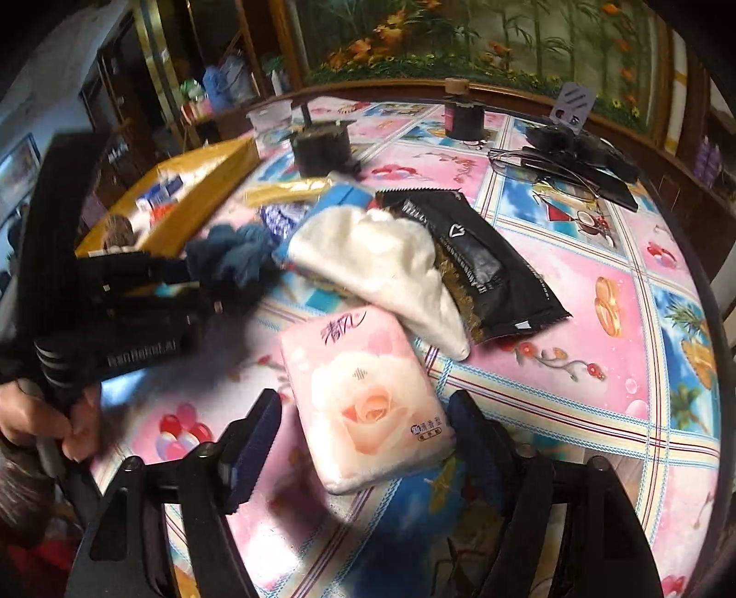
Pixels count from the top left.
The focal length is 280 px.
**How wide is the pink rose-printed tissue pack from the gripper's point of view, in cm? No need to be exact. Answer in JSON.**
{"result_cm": 5}

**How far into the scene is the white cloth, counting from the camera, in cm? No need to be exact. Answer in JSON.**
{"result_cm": 13}

